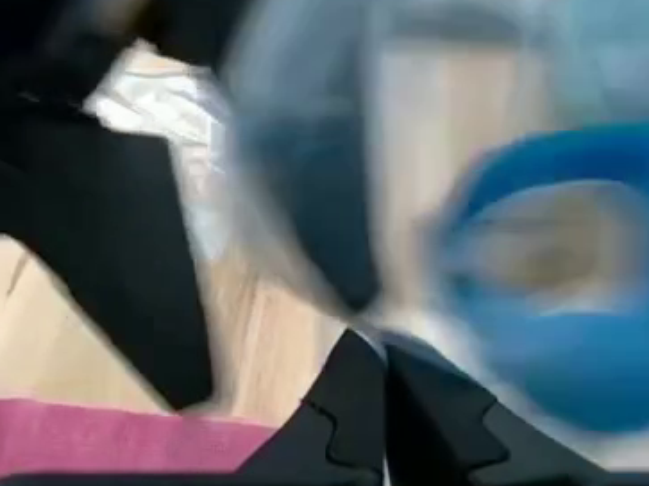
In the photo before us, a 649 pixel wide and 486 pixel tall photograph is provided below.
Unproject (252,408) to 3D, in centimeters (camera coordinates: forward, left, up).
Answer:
(35.4, 4.4, -10.2)

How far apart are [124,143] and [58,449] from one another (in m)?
0.263

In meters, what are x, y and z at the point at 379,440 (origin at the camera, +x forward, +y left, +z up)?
(0.065, -0.006, -0.022)

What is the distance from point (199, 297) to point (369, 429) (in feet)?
0.208

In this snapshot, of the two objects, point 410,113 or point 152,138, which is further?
point 410,113

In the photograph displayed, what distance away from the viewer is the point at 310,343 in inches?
15.13

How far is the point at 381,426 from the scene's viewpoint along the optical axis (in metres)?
0.068

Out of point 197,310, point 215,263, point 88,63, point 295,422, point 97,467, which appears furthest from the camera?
point 215,263

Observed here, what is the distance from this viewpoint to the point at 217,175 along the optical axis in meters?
0.457

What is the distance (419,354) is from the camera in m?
0.090

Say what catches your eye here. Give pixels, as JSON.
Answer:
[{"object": "clear plastic bag", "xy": [344, 143]}, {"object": "bandage", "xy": [603, 293]}]

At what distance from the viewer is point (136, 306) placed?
0.119 metres

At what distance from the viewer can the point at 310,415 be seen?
7.0cm

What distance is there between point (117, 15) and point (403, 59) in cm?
48.9

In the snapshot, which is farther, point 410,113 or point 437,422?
point 410,113

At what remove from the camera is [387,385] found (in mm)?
84

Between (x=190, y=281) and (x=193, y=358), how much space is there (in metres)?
0.016

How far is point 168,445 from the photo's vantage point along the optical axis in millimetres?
335
